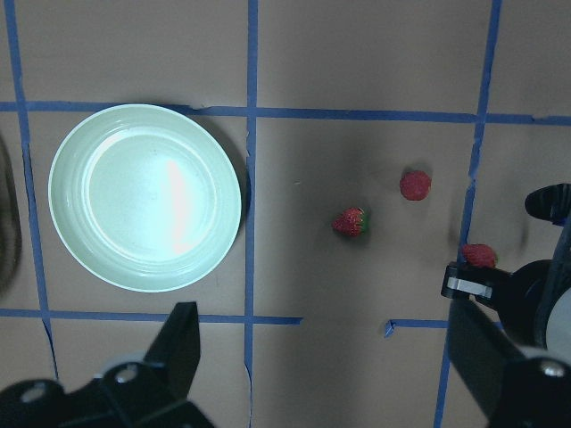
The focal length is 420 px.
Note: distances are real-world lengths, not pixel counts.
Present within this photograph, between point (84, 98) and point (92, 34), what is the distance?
63 millimetres

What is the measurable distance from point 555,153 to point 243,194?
1.091ft

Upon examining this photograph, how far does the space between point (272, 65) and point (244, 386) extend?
1.218 feet

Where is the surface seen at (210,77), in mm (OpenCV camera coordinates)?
(-82, -135, 417)

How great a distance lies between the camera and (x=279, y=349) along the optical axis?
1.624 feet

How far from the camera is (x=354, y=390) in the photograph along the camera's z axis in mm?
510

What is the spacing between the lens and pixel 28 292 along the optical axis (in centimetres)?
47.5

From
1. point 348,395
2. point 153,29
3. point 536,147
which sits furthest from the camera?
point 348,395

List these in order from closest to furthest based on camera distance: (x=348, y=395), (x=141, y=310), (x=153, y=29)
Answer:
(x=153, y=29) < (x=141, y=310) < (x=348, y=395)

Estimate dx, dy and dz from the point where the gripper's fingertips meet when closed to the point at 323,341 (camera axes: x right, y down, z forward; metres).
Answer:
(0.025, 0.114, 0.334)

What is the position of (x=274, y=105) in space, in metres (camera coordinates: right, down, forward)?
(-0.019, -0.108, 0.424)

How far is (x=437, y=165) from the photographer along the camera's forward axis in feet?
1.445

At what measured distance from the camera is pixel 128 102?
423mm

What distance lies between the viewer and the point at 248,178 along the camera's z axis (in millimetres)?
443

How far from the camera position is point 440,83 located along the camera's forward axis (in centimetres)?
41.9

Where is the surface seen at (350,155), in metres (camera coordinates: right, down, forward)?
(0.060, -0.059, 0.437)

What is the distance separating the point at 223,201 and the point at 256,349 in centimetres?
18.5

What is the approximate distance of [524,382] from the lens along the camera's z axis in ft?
0.326

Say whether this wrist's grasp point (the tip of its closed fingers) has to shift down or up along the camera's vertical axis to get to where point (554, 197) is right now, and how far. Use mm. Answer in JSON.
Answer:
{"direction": "up", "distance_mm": 48}

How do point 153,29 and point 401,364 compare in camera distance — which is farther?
point 401,364

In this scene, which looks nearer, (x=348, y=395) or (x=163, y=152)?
(x=163, y=152)

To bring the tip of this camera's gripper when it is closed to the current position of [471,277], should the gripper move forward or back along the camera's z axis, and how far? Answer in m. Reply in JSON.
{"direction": "forward", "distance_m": 0.174}

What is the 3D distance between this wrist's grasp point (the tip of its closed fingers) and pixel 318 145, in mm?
296

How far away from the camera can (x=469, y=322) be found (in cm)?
12.9

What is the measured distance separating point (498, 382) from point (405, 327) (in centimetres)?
39.5

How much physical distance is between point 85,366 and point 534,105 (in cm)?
58.1
